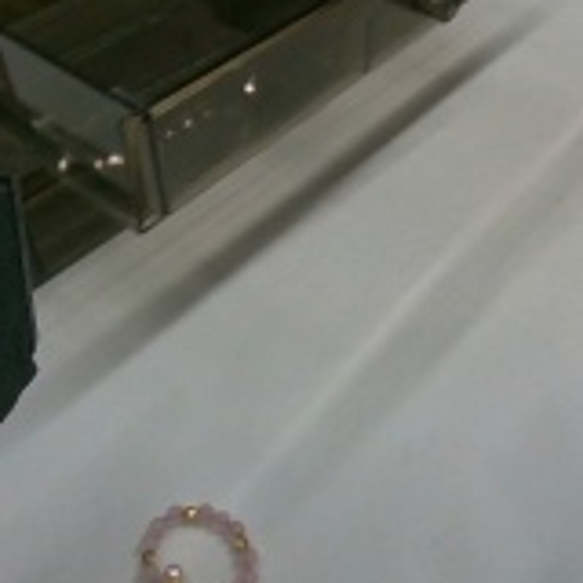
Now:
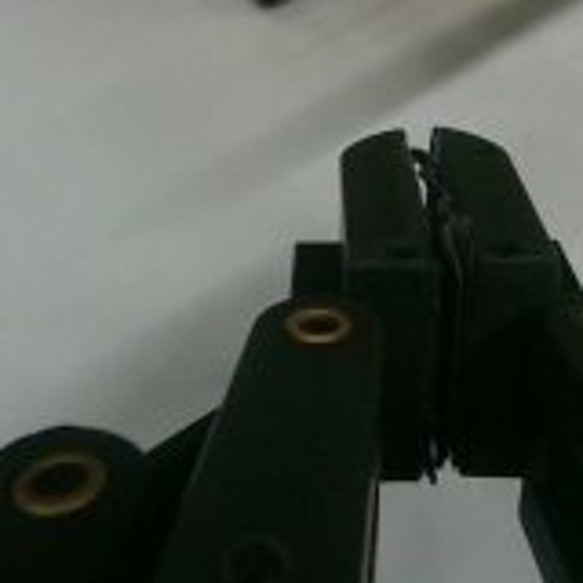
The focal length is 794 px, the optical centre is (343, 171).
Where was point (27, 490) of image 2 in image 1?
on the gripper
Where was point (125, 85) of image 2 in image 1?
out of view
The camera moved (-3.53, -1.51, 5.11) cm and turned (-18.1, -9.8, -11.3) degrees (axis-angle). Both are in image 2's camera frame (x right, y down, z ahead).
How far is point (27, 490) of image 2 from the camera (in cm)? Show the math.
In image 1: it moves with the camera, so can't triangulate
Depth by eye ≈ 5.8 cm
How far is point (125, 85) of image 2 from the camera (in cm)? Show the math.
In image 1: out of view, so can't triangulate
Depth by eye ≈ 19.3 cm
